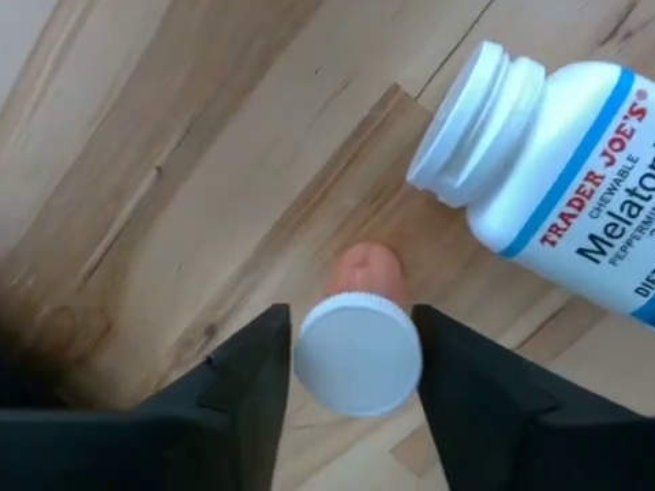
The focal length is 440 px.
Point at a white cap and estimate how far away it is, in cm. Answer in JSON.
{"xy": [359, 345], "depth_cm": 8.6}
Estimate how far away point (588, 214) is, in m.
0.10
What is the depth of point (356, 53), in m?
0.13
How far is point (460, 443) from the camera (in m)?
0.08
